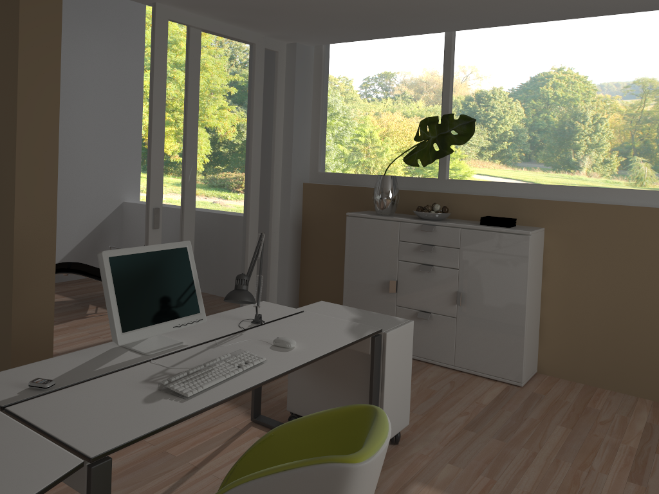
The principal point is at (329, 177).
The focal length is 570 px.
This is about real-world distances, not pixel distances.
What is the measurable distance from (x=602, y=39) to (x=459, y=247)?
182cm

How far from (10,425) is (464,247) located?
10.4ft

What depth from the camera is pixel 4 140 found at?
3.32m

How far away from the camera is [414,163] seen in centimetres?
459

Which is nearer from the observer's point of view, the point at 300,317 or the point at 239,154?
the point at 300,317

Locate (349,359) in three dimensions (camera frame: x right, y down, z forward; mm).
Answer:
(106, 960, 2972)

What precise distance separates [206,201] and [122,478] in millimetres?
2314

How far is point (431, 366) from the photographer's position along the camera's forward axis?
430 cm

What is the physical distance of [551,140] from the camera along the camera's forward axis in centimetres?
429

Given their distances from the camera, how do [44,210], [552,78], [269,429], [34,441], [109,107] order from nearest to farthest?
[34,441], [269,429], [44,210], [552,78], [109,107]

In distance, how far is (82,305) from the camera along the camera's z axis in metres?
5.61

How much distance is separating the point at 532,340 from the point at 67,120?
5408mm

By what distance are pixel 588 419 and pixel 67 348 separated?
3.72m

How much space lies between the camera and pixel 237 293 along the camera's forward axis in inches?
95.2

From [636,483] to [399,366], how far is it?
49.9 inches

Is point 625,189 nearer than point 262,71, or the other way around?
point 625,189

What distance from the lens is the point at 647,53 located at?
3.93 metres

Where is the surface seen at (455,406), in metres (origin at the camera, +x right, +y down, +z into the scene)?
(0.80, 1.46, 3.60)

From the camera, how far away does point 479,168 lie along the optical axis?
4.62 m

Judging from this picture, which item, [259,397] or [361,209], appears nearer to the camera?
[259,397]

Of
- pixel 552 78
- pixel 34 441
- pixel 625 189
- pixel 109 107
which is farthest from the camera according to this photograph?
pixel 109 107

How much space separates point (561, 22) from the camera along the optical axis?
425 cm

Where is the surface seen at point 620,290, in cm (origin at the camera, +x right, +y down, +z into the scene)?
(202, 79, 393)
